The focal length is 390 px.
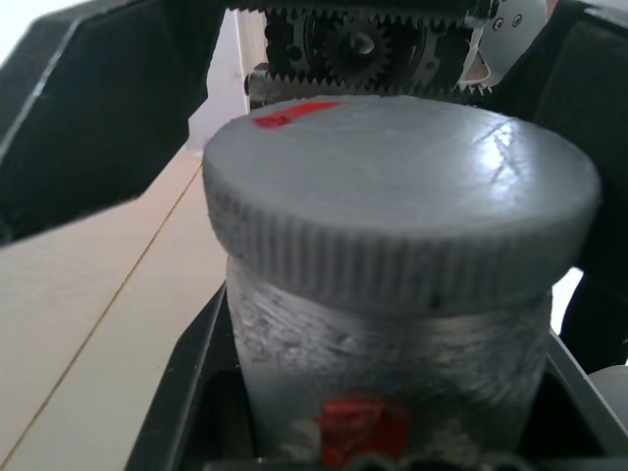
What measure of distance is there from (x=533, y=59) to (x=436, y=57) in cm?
2.4

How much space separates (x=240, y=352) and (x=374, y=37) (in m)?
0.075

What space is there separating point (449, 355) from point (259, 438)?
3.5 centimetres

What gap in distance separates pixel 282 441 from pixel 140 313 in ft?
1.075

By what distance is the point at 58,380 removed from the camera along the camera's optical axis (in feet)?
0.948

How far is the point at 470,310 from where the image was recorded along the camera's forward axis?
0.170ft

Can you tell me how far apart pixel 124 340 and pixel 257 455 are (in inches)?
11.89

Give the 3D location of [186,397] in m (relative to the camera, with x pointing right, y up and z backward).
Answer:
(-0.019, -0.024, -0.058)

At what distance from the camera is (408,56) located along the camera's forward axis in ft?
0.297

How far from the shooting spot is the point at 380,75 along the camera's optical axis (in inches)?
3.69

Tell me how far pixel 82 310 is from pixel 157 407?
355 mm

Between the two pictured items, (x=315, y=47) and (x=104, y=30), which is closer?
(x=104, y=30)

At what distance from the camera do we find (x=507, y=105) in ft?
0.265

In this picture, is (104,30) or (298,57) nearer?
(104,30)

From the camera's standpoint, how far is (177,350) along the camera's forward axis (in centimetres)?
6.5

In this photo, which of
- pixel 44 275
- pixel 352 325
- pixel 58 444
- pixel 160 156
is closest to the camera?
pixel 352 325

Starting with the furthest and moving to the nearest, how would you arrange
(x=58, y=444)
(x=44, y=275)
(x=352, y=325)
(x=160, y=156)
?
(x=44, y=275)
(x=58, y=444)
(x=160, y=156)
(x=352, y=325)

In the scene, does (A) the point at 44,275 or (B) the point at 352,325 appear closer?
(B) the point at 352,325

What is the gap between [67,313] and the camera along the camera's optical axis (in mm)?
350

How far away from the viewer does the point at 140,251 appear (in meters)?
0.434

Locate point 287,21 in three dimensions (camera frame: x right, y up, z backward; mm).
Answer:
(-6, 52, -91)

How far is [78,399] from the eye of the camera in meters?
0.275

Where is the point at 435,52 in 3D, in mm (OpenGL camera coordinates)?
(28, 43, -89)
